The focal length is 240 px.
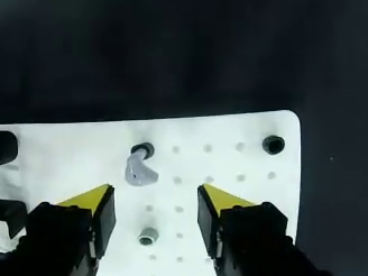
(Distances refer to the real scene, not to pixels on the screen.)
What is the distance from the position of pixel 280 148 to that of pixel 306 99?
41 mm

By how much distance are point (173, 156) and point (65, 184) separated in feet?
0.286

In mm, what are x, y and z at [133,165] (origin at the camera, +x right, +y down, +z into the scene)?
(-26, 14, 120)

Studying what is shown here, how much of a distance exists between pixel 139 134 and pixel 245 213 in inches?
3.44

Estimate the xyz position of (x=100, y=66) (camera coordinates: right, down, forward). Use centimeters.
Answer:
(-6.1, -5.1, 15.9)

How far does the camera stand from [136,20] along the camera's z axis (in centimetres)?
15.3

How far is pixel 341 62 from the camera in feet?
0.436

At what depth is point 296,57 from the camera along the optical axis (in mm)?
138

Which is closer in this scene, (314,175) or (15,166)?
(314,175)

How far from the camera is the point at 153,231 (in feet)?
0.497

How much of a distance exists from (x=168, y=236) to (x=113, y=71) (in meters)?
0.121

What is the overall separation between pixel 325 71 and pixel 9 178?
0.887 feet

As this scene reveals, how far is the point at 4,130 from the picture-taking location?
0.173 metres

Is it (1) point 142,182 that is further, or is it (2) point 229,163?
(2) point 229,163

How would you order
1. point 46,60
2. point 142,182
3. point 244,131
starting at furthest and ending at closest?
point 46,60, point 244,131, point 142,182

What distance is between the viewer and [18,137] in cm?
16.9

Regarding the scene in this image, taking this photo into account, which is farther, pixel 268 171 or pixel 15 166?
pixel 15 166

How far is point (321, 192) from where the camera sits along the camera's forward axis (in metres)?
0.141

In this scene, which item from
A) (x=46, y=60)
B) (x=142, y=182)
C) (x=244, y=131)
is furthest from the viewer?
(x=46, y=60)

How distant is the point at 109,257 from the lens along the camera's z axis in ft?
0.530

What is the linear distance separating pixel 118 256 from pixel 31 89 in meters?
0.155

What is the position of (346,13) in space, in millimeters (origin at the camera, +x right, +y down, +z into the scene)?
(125, -85, 129)

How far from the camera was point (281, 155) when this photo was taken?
13.9 cm
